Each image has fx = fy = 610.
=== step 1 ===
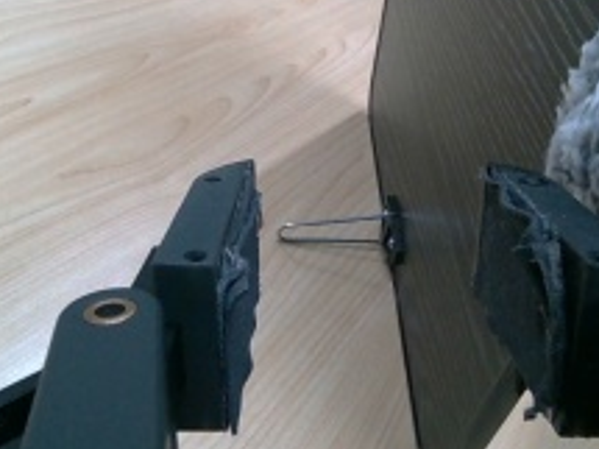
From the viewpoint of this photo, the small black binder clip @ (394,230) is 36.7 cm away.
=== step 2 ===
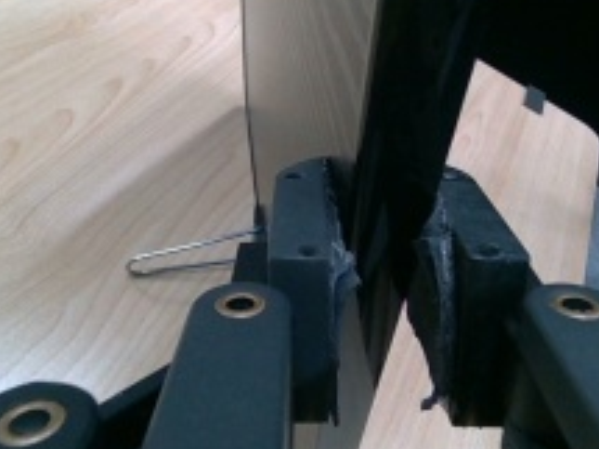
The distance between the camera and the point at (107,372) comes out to 27.6 cm.
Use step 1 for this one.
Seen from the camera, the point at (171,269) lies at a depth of 7.8 cm.
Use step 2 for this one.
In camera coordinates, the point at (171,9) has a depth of 48.2 cm.
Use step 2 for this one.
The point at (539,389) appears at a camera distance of 7.2 cm.
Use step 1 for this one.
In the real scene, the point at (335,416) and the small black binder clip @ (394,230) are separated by 12.1 cm, point to point.
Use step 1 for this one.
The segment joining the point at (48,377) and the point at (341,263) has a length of 30.6 cm.
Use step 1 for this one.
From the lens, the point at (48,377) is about 6.3 cm away.
